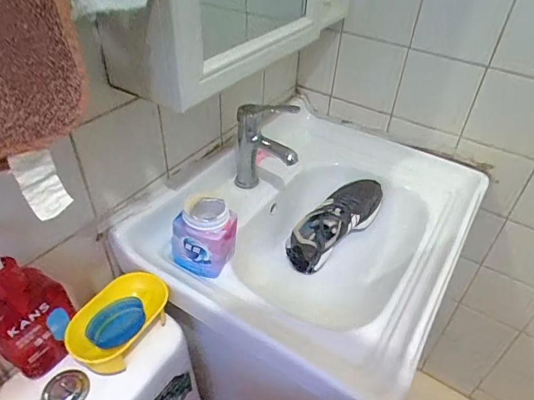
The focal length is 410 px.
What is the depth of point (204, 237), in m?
0.62
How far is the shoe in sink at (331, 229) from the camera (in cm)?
86.9
